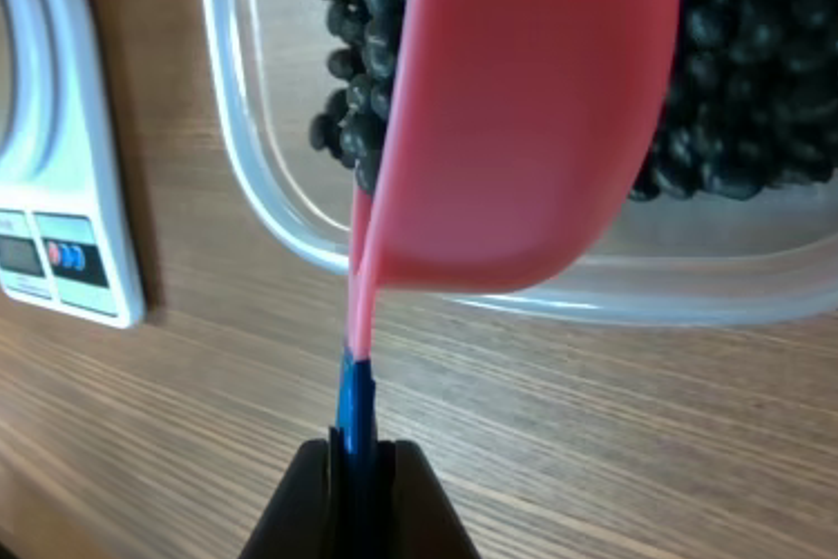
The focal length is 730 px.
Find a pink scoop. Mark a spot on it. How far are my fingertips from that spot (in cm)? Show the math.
Where the fingertips would meet: pixel (362, 477), depth ~ 9.5 cm
Pink scoop: pixel (541, 12), depth ~ 7.4 cm
Ahead = object depth - fingertip depth = 7.4 - 9.5 = -2.1 cm
Right of the fingertips ~ 1.8 cm
Down from the fingertips ~ -5.5 cm
Straight-line distance = sqrt(ahead**2 + right**2 + down**2) = sqrt((-2.1)**2 + 1.8**2 + (-5.5)**2) = 6.2 cm
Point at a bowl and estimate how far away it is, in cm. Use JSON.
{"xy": [801, 276], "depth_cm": 10.9}
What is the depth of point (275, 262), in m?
0.30
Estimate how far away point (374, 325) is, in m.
0.27
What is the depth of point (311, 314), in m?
0.30
